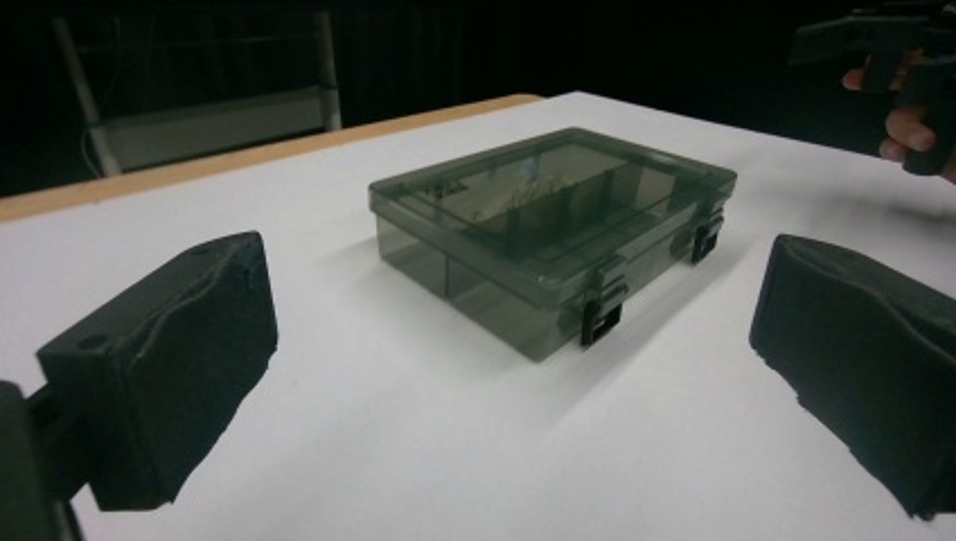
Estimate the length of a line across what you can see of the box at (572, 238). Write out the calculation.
Physical size ≈ 19.5 cm
Endpoints: (420, 281), (728, 195)
Apparent size = √((728 − 420)² + (281 − 195)²) = 320 px
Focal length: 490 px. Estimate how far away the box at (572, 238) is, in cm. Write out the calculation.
Distance = focal length × physical size ÷ apparent size = 490 × 19.5 ÷ 320 = 29.9 cm
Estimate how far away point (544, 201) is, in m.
0.289
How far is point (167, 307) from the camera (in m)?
0.062
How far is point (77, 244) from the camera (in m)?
0.291
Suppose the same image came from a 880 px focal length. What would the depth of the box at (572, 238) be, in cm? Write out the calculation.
Distance = focal length × physical size ÷ apparent size = 880 × 19.5 ÷ 320 = 53.6 cm
